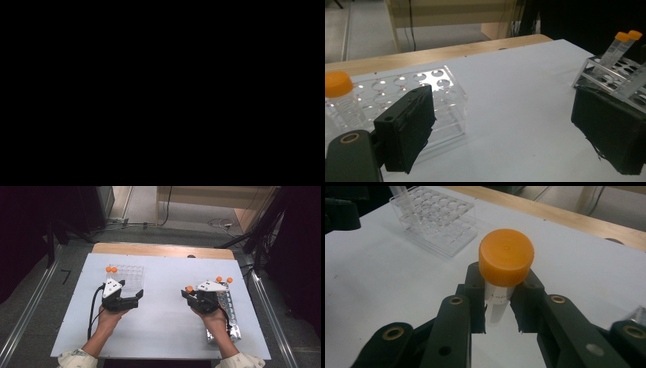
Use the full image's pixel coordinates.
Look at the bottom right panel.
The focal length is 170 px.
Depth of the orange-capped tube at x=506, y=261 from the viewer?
About 6.3 cm.
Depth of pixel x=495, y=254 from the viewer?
About 6.4 cm.
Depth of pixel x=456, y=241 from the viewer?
About 33.9 cm.
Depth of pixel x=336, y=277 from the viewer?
About 29.9 cm.
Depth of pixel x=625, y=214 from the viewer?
About 152.1 cm.
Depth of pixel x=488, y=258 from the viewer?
About 6.3 cm.
